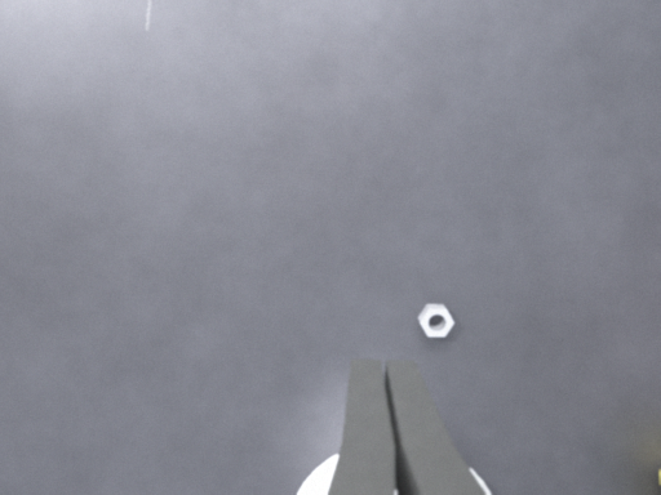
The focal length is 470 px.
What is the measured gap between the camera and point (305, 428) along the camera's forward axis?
23.3 cm

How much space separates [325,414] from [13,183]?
7.08 inches

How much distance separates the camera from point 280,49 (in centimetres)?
19.9

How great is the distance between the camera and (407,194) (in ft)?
0.684

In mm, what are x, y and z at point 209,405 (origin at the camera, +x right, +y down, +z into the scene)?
(-59, 77, 233)

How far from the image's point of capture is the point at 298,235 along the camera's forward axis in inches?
8.43

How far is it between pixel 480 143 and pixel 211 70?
119 mm

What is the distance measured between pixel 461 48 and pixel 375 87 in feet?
0.126

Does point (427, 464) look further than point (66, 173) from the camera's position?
No

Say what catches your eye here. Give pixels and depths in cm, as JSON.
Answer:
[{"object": "nut", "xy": [440, 328], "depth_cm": 21.5}]

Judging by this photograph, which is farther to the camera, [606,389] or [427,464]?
[606,389]

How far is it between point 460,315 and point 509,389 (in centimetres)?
4.4

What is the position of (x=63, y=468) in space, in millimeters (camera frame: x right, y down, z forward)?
(-136, 113, 243)

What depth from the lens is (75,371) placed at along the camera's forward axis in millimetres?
232

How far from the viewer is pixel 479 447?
231 millimetres

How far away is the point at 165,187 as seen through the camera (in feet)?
0.697

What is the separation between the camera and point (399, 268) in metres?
0.215

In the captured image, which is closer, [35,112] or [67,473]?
[35,112]
